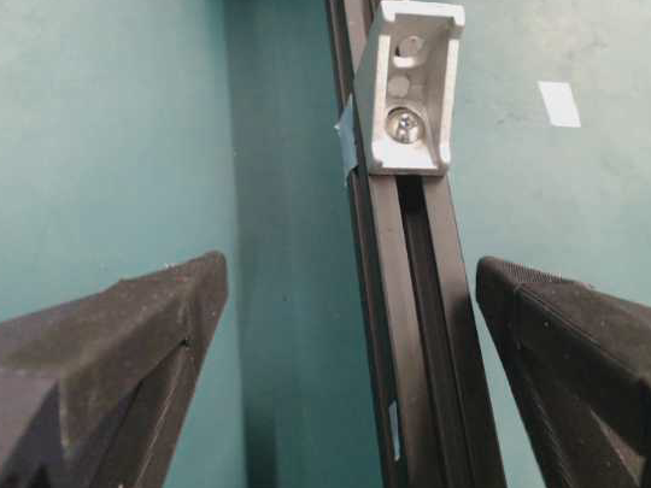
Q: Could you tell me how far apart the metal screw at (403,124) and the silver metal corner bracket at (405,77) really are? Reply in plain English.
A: Estimated: 1.1 centimetres.
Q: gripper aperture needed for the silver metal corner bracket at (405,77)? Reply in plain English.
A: It measures about 2.4 centimetres.
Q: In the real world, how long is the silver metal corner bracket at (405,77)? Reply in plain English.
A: Probably 3.7 centimetres.
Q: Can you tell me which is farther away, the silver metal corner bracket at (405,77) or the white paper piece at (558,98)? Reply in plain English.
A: The white paper piece, I'd say.
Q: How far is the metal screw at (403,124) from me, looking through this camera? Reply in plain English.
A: That's 17.8 centimetres.
